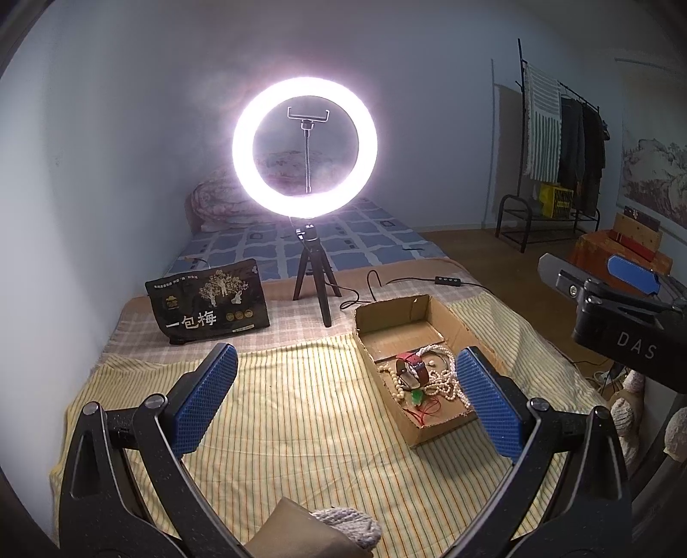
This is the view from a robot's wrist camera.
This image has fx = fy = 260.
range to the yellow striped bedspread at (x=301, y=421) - 0.33 m
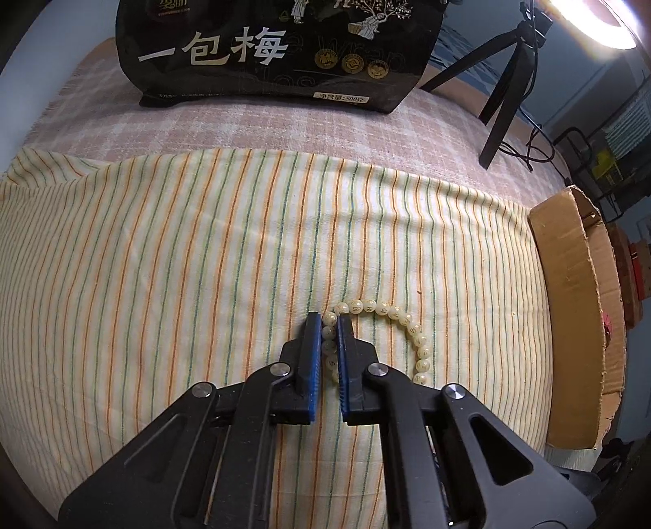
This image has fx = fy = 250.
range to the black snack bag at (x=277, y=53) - 0.13 m
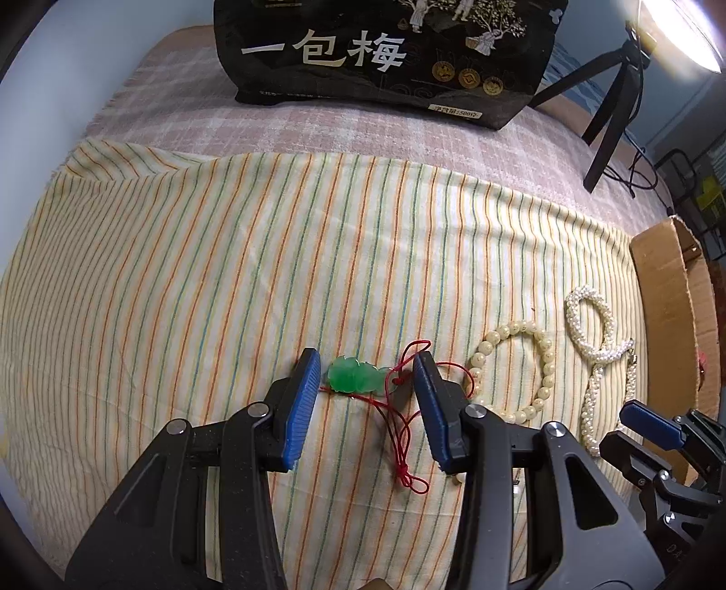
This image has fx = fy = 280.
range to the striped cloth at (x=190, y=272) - 0.12 m
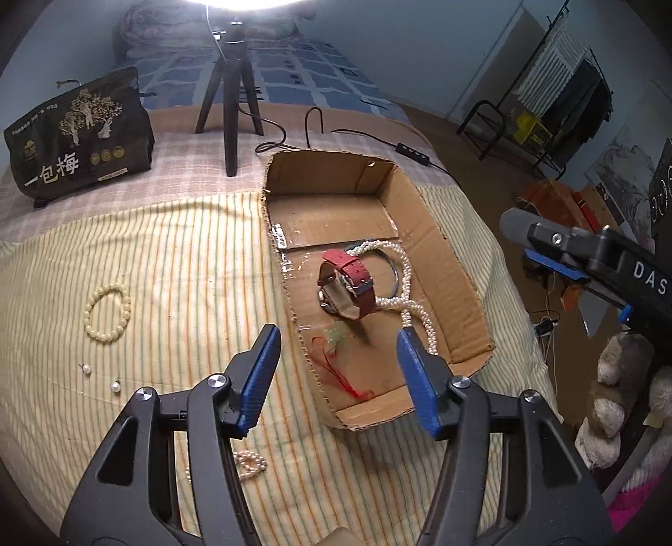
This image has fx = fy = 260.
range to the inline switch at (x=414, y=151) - 0.45 m
